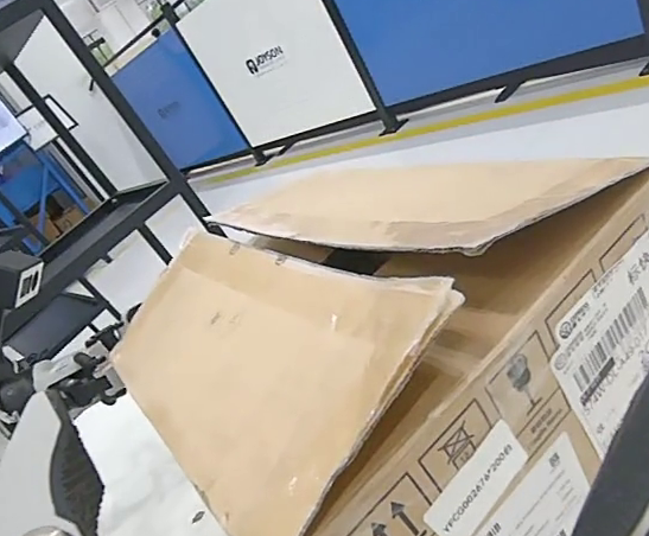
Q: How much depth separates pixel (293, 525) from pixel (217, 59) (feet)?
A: Around 12.4 feet.
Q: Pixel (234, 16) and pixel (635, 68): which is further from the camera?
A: Pixel (234, 16).
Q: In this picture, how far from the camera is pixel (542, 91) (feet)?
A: Around 8.6 feet.
